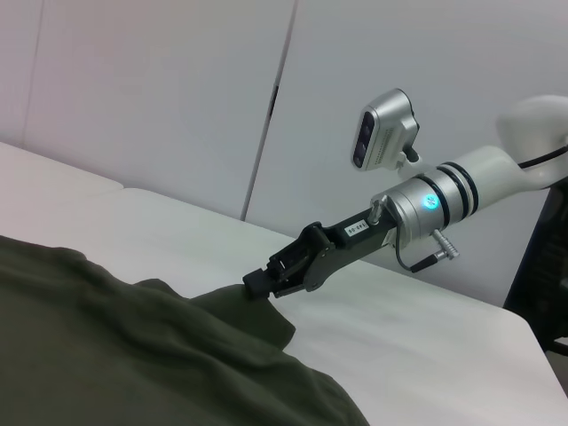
(1) Calculate the distance from the spot at [392, 346] to the cloth @ [134, 347]. Measure in millimetres.
Solution: 254 millimetres
(2) Give the 3D distance separating the spot at [369, 247] and the spot at [37, 374]. Measure in millimetres.
Solution: 289 millimetres
(3) Roughly how far is the spot at [67, 20] from the spot at [444, 288] in the actual scene in millimetres?
Solution: 684 millimetres
(4) So how far away from us is the cloth @ [134, 347] in this picture in millimetres?
Solution: 388 millimetres
(5) is the spot at [444, 288] more distant from the lens than the spot at [369, 247]
Solution: Yes
